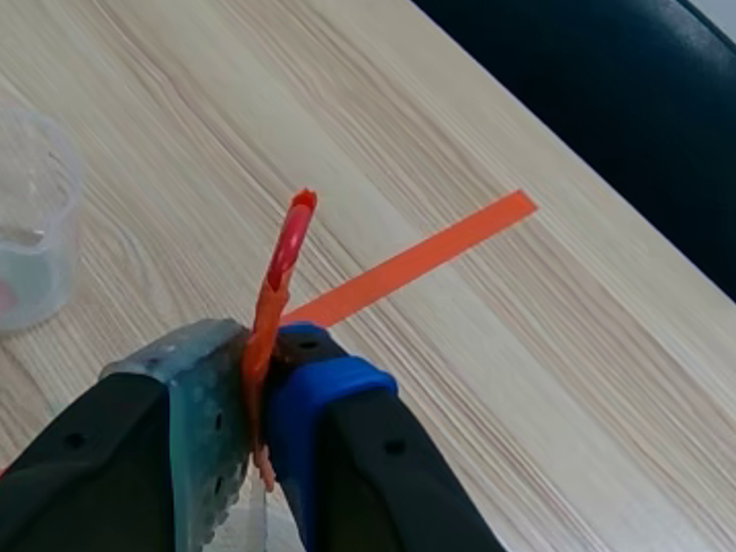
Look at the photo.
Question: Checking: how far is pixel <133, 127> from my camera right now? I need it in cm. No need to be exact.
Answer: 52 centimeters

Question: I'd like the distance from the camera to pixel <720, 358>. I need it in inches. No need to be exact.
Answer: 20 inches

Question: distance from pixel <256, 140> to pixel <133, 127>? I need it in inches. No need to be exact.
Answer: 3 inches

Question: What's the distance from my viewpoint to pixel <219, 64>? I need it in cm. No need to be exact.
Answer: 57 centimeters

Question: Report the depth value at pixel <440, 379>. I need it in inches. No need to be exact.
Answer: 18 inches

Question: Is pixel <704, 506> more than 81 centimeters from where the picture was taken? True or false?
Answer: false

